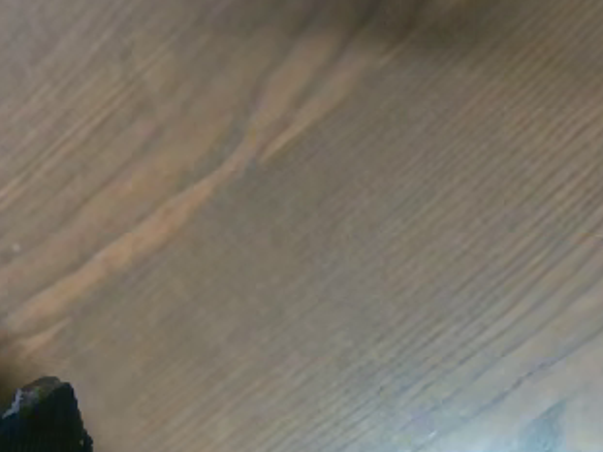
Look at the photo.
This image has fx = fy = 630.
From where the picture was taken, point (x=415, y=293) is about 12 in away.
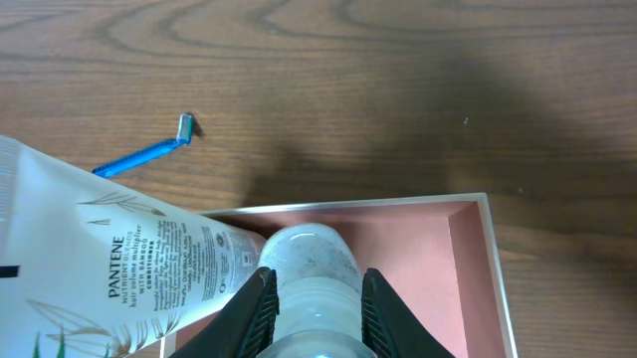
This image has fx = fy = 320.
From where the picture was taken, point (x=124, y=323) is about 5 in away.
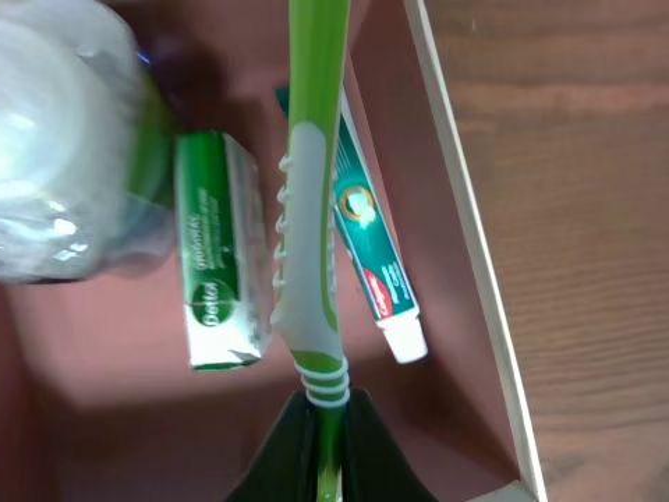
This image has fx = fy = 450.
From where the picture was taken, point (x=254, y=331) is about 7 in away.
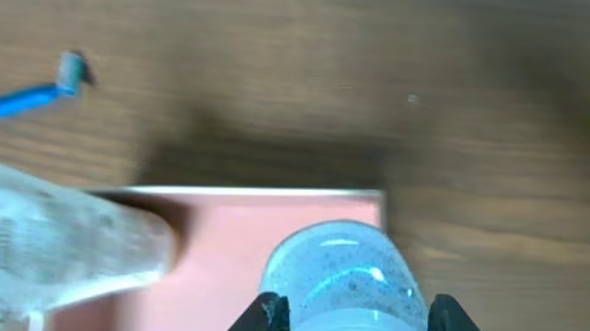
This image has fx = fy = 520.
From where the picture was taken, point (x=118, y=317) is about 15 in away.
